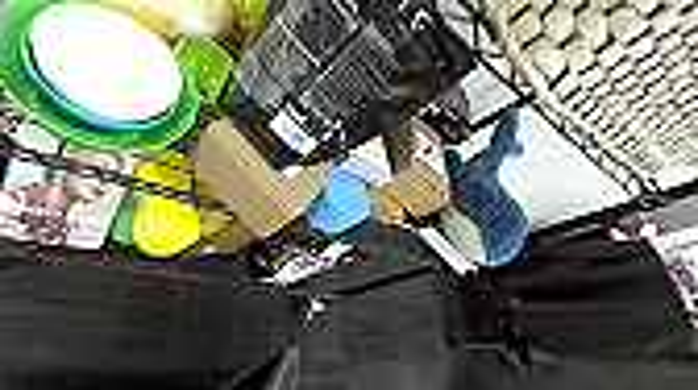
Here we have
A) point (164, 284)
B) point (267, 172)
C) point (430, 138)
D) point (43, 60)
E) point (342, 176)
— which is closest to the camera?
point (43, 60)

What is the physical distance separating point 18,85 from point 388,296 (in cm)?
147.1

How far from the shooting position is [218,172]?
0.52 metres

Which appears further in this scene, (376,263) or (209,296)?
(376,263)

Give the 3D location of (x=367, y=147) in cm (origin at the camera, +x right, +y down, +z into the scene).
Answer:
(4.4, -10.8, 69.1)

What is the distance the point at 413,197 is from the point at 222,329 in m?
0.70

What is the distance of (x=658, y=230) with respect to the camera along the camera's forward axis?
1.83 metres

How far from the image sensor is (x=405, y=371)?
60.31 inches

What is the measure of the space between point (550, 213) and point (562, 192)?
0.631 feet

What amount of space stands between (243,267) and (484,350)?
1.52 m

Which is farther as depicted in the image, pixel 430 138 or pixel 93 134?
pixel 430 138

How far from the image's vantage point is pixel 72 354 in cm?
82.4

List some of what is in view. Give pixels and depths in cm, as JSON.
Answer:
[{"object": "blue plush", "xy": [488, 197], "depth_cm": 74.2}, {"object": "white plate", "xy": [93, 72], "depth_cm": 39.1}, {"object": "dark carpeted floor", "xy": [126, 321], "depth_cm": 91.8}]

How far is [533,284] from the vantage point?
5.226 ft

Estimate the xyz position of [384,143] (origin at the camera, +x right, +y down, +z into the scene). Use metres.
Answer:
(0.088, -0.136, 0.815)

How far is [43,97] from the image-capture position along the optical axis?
35.9cm

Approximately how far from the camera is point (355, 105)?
1.524 ft

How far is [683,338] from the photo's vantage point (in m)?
1.19
